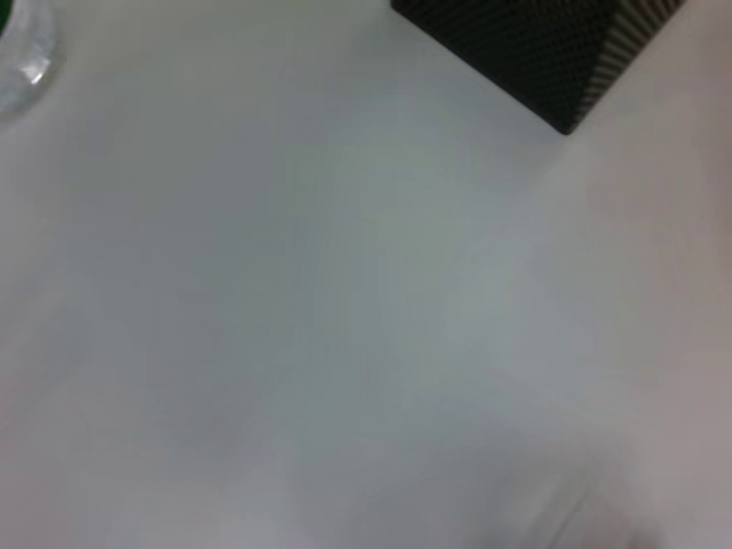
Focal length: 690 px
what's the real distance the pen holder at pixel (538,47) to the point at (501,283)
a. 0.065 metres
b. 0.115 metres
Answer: a.
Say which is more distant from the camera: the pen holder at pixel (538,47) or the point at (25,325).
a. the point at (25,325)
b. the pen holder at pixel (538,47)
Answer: a.
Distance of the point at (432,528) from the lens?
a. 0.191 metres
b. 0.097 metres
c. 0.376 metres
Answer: a.
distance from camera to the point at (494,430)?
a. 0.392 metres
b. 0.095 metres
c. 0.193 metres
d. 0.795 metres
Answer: c.
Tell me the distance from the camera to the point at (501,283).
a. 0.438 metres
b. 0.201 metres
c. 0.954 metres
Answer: b.
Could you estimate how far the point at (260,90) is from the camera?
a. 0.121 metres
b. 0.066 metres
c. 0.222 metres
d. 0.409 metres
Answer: c.
